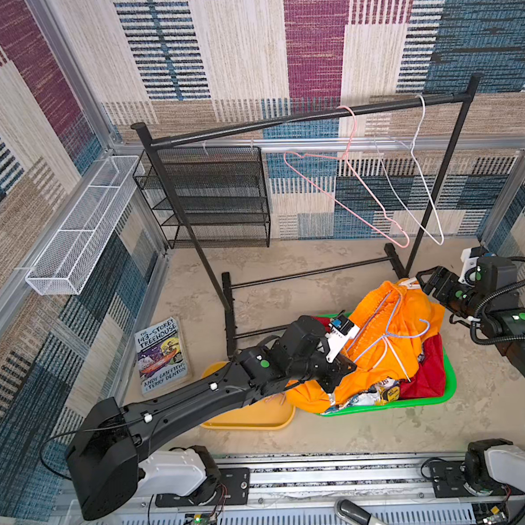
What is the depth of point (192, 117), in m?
0.907
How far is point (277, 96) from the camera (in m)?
0.867
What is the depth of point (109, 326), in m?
0.938
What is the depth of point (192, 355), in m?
0.962
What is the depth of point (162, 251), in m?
1.253
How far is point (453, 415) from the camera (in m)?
0.851
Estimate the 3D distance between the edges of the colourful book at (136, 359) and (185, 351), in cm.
14.0
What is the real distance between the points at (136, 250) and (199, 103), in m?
0.515
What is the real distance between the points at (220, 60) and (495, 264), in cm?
75.3
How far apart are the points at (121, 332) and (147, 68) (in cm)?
70.6
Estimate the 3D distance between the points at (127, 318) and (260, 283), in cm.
42.2
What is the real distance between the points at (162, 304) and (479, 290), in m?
0.915
